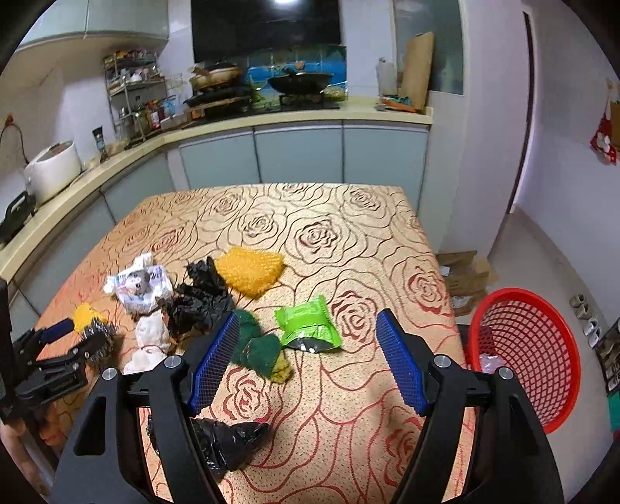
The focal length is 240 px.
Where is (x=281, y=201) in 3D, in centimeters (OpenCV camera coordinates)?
(-5.0, -9.8, 43.5)

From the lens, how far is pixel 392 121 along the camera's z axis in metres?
0.825

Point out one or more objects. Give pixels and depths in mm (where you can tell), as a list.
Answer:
- red basket (522, 349)
- small black bag (224, 445): 115 mm
- yellow net (250, 267)
- green wrapper (307, 323): 204 mm

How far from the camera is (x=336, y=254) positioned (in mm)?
306

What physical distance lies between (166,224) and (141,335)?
288 mm

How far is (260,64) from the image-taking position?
106.4cm

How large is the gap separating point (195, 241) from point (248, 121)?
0.712m

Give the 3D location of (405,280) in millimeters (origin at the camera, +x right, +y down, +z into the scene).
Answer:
(114, 31, 264)

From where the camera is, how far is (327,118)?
83.3 cm

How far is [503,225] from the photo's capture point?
1.491 meters

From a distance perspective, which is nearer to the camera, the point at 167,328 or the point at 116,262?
the point at 167,328

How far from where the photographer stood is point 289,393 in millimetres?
175

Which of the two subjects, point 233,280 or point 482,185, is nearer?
point 233,280

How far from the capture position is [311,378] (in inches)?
7.31

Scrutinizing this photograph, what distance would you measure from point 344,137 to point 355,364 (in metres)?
0.898

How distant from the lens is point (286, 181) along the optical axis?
100.8 cm

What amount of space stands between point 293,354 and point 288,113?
90.4 cm

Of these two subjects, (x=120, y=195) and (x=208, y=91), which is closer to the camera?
(x=120, y=195)
